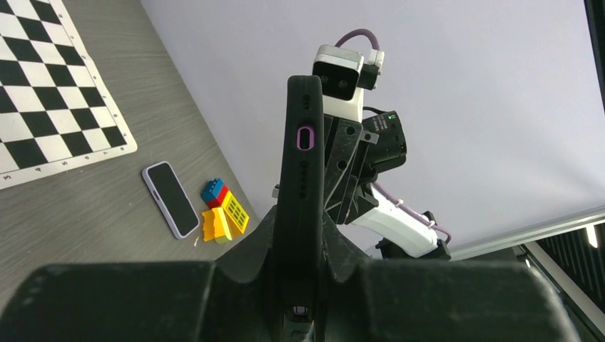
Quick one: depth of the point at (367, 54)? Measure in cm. 76.5 cm
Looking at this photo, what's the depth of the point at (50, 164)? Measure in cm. 42.1 cm
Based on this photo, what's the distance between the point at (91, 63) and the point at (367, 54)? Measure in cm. 59.2 cm
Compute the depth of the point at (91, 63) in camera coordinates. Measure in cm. 55.1 cm
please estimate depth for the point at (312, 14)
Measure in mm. 748 mm
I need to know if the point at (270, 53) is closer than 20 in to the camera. No
